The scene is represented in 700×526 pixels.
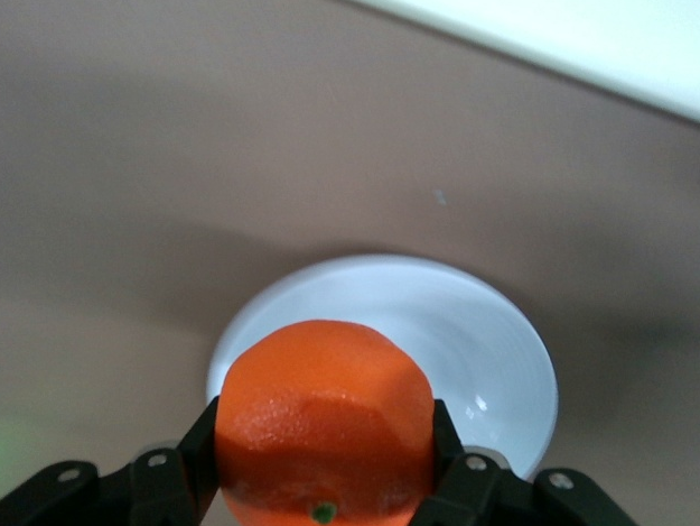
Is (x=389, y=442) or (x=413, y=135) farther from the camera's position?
(x=413, y=135)

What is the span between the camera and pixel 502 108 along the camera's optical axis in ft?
0.771

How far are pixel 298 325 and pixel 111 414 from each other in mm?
257

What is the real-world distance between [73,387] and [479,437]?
295mm

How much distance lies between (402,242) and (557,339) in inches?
4.92

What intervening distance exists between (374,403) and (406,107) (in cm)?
17.3

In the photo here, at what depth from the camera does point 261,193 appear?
0.257 metres

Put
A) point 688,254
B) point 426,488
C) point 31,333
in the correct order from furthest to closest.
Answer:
point 31,333, point 688,254, point 426,488

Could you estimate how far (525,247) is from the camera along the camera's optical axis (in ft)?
0.866

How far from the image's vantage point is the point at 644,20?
0.214 metres

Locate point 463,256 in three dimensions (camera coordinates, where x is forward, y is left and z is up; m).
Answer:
(0.268, -0.070, 0.004)

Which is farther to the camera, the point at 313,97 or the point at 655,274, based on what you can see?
the point at 655,274

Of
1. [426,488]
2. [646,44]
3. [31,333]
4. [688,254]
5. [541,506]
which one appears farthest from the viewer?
[31,333]

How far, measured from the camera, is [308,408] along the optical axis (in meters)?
0.116

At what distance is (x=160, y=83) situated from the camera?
0.777ft

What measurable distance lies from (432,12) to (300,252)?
0.149 m

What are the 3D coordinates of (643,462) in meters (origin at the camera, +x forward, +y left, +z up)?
(0.320, -0.221, -0.150)

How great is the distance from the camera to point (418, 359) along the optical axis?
0.940 ft

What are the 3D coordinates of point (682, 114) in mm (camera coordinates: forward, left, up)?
(232, -181, 80)

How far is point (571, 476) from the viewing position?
104 millimetres

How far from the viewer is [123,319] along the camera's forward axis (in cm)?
29.1

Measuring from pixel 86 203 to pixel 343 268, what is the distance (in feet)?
0.526

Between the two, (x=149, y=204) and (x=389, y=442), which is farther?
(x=149, y=204)
